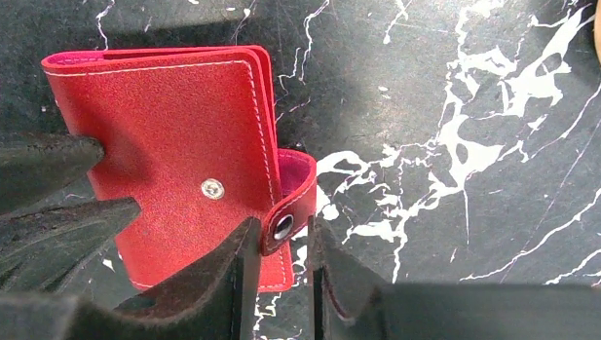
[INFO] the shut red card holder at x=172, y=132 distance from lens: 146 mm.
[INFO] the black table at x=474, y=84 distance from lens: 151 mm.
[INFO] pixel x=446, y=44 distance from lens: 144 mm.
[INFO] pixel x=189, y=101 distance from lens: 139 mm.
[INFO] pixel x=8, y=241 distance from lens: 107 mm.
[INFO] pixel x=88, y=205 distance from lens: 131 mm.
